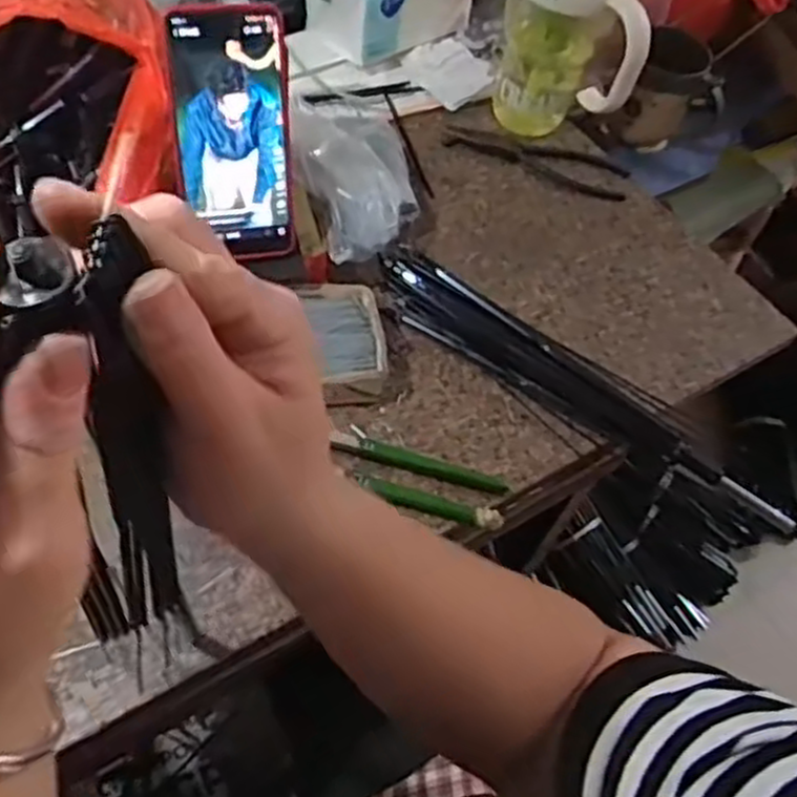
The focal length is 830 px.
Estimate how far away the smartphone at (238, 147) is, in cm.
55.3
